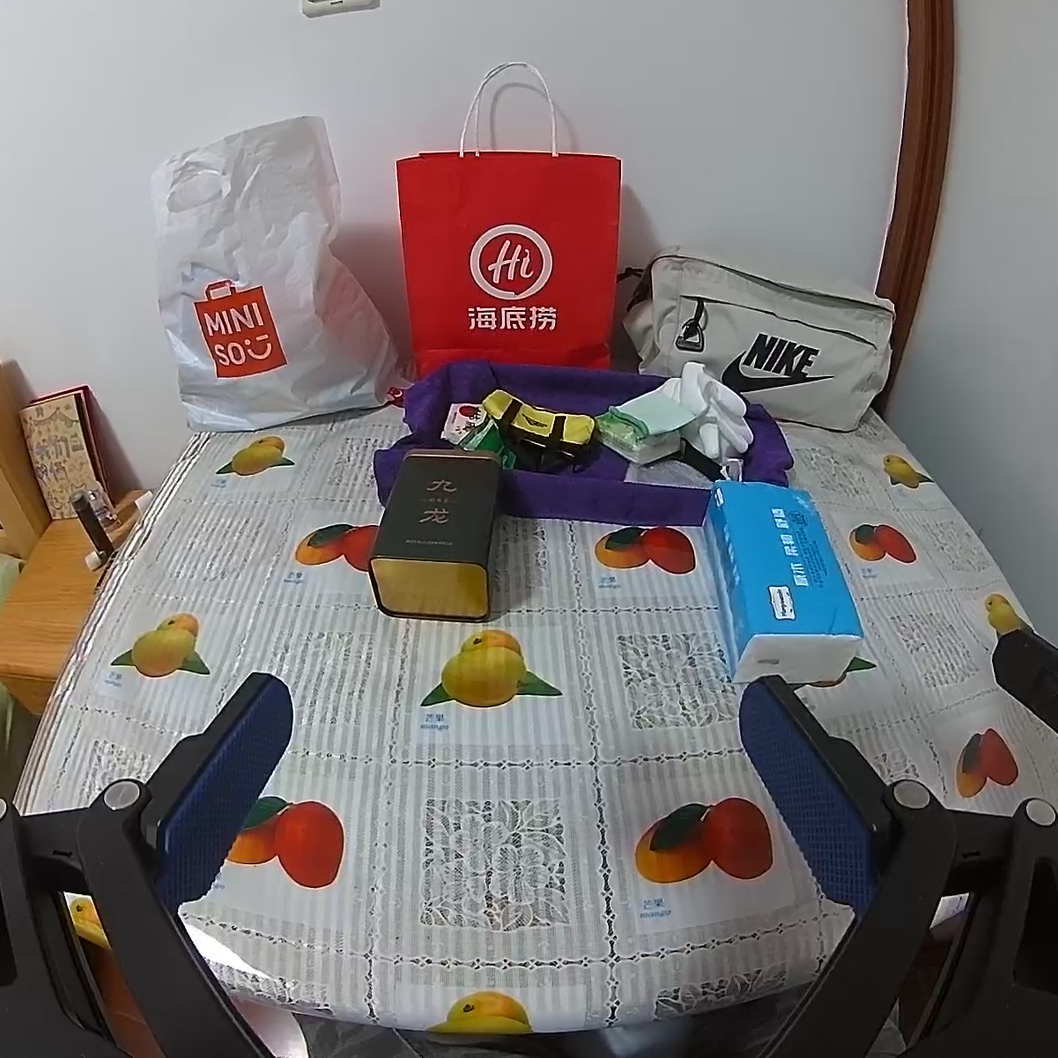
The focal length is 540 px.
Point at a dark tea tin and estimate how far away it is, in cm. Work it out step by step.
Position in the image: (437, 534)
Endpoints: (378, 530), (492, 538)
Span in pixels = √((492 − 378)² + (538 − 530)²) = 114 px
Actual span ≈ 7.7 cm
Distance = focal length × actual span / span in pixels = 540 × 7.7 / 114 = 36.5 cm
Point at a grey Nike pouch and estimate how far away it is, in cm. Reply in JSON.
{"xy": [772, 344], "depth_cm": 54.8}
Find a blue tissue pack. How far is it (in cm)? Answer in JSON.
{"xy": [780, 578], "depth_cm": 33.1}
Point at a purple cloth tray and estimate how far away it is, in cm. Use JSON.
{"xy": [578, 494], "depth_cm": 44.2}
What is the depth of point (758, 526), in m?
0.370
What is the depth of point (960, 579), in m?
0.404
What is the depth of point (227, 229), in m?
0.385
